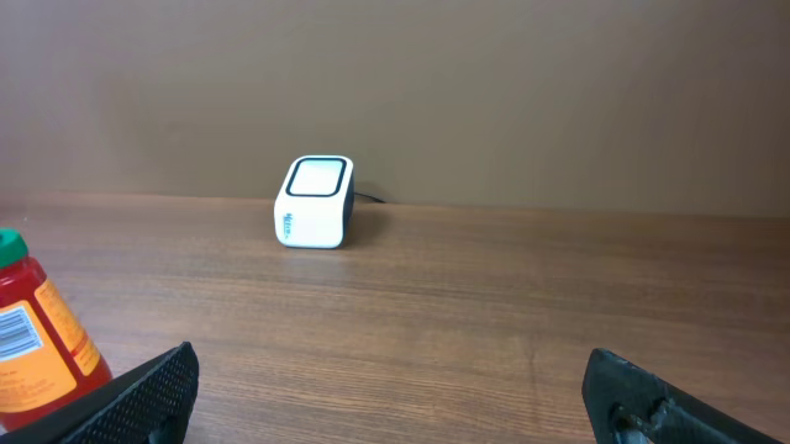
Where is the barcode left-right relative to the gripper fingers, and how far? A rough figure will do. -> Approximately 220 mm left.
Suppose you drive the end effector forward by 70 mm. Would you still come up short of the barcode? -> Yes
